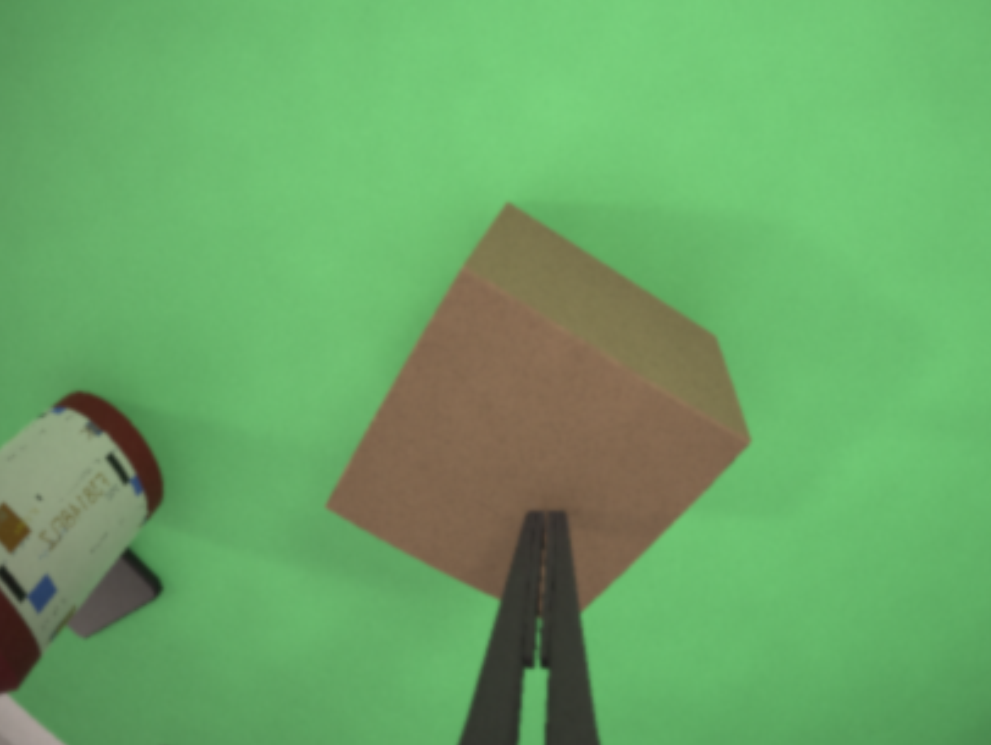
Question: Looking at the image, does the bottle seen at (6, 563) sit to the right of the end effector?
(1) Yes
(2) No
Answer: 2

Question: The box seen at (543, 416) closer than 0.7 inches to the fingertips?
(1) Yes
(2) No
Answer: 2

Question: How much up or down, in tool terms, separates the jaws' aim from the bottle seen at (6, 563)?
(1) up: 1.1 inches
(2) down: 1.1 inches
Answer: 2

